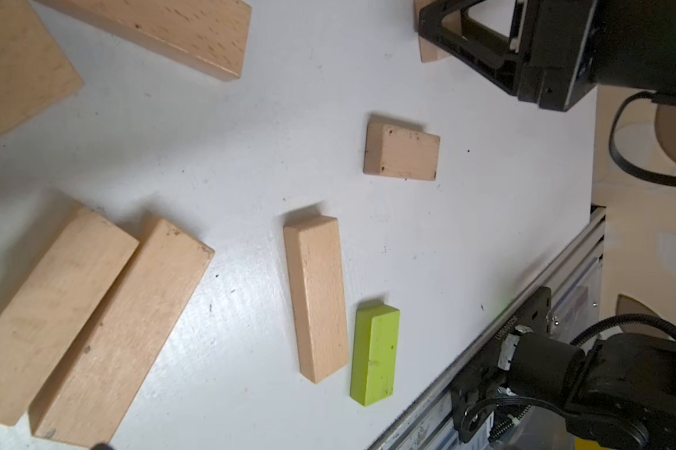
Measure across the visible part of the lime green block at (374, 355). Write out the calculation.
Real span ≈ 6.3 cm
Opposite edges: (371, 403), (379, 305)
Span in pixels = √((379 - 371)² + (403 - 305)²) = 98 px
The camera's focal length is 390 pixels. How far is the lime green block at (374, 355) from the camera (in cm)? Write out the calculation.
Depth = focal length × real span / span in pixels = 390 × 6.3 / 98 = 25.1 cm
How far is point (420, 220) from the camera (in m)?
0.288
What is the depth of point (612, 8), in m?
0.192
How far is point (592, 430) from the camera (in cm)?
32.2
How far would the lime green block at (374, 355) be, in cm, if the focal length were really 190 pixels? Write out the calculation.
Depth = focal length × real span / span in pixels = 190 × 6.3 / 98 = 12.2 cm
